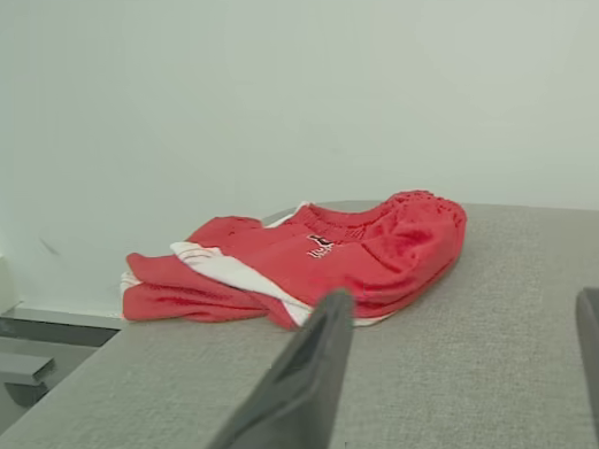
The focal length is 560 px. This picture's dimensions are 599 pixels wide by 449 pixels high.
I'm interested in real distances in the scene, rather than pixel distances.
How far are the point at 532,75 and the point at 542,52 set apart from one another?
2.6cm

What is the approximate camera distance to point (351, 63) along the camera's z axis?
690 millimetres

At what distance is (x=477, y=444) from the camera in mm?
240

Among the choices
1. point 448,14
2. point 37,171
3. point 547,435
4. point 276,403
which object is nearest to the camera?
point 276,403

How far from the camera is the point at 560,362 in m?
0.272

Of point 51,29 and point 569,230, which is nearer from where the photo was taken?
point 569,230

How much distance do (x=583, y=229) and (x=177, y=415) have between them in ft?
1.077

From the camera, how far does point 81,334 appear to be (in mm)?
1007

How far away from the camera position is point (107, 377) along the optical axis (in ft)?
1.206

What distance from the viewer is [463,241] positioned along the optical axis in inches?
15.27

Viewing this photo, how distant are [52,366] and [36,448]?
64.6 centimetres

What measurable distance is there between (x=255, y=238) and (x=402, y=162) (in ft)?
0.987

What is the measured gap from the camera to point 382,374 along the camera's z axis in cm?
29.9

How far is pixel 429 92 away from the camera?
0.660m

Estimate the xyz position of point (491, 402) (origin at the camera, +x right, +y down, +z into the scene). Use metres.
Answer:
(0.095, 0.090, 0.260)

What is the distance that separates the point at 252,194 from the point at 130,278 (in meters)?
0.334

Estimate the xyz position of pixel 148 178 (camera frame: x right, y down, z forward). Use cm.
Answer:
(-19.8, -6.0, 86.4)

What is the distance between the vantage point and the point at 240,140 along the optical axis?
0.784 m

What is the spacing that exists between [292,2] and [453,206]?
0.388 metres

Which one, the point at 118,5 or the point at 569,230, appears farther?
the point at 118,5

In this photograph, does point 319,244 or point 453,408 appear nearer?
point 453,408

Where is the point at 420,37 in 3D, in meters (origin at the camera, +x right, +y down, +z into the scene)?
(0.138, -0.213, 0.645)

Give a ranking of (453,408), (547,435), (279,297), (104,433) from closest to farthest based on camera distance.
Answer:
(547,435) < (453,408) < (104,433) < (279,297)
